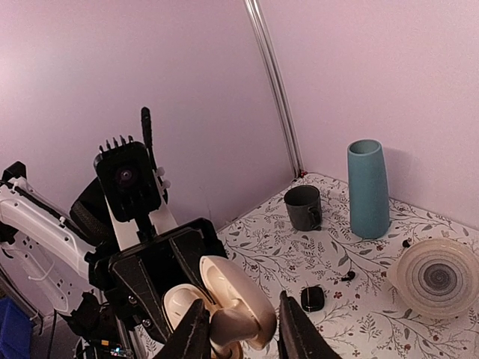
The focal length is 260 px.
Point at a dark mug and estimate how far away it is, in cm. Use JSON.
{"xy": [310, 209], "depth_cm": 57.7}
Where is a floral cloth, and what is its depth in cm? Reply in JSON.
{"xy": [364, 321], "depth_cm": 36.3}
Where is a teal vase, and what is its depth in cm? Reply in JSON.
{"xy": [367, 167], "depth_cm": 44.5}
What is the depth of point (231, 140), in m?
0.763
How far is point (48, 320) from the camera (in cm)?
54.0
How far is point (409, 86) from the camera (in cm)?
43.3
